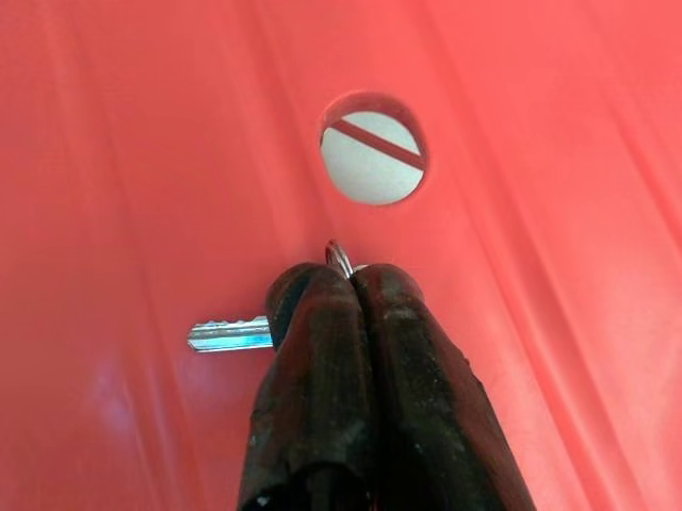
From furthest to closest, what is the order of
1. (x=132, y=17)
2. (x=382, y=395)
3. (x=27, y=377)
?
(x=132, y=17)
(x=27, y=377)
(x=382, y=395)

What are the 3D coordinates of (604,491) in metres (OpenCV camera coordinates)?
(0.066, 0.060, 0.104)

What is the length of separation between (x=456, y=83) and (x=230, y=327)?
0.304 ft

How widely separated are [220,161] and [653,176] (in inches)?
4.85

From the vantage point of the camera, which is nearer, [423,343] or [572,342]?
[423,343]

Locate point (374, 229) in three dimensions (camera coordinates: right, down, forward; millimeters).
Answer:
(10, -5, 115)

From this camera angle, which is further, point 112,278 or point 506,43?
point 506,43

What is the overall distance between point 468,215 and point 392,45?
0.06m

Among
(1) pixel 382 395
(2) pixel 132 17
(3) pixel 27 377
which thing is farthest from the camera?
(2) pixel 132 17

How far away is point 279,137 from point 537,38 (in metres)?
0.08

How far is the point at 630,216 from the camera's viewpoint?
0.394 ft

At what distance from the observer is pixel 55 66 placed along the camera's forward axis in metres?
0.12

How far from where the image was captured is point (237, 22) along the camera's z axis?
0.12 m

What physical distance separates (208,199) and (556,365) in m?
0.10

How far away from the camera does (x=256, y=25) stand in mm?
124

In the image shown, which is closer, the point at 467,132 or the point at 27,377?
the point at 27,377

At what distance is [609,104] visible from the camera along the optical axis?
0.414 feet

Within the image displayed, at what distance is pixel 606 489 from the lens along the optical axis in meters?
0.10

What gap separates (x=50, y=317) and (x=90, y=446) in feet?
0.10

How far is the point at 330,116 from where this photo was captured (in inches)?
4.82

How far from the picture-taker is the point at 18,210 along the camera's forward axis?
0.361 feet

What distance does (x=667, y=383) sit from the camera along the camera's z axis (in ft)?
0.35

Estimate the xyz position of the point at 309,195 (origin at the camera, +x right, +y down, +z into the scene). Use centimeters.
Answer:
(-0.8, -1.4, 11.6)
